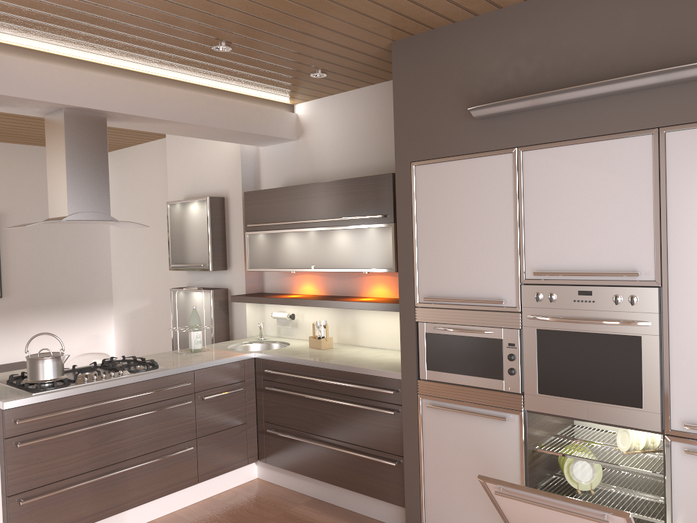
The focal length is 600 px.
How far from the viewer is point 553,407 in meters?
2.72

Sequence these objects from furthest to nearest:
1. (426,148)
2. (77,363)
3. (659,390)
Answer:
(77,363)
(426,148)
(659,390)

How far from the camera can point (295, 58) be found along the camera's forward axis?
136 inches

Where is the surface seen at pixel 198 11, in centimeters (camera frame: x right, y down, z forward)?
(-68, -113, 273)

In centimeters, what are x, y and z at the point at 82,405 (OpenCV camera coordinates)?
(-143, 77, 325)

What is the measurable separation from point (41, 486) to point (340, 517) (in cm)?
165

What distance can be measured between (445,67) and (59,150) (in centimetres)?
216

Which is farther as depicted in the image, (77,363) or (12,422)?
(77,363)

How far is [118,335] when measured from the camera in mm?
6496

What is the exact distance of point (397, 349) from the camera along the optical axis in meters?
4.04

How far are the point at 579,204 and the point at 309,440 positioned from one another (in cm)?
219

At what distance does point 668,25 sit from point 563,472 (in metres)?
2.01

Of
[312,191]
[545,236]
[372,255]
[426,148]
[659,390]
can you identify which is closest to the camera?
[659,390]

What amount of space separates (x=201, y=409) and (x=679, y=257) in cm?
282

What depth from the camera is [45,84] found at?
319 centimetres

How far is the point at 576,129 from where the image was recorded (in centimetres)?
261

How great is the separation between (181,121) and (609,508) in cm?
313

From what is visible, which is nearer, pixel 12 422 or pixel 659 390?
pixel 659 390

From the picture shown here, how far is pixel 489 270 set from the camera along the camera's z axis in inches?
115

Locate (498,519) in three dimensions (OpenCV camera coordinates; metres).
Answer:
(0.73, 1.25, 2.94)

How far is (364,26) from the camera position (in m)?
2.99

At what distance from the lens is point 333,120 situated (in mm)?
4336

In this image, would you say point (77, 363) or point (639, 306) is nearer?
point (639, 306)
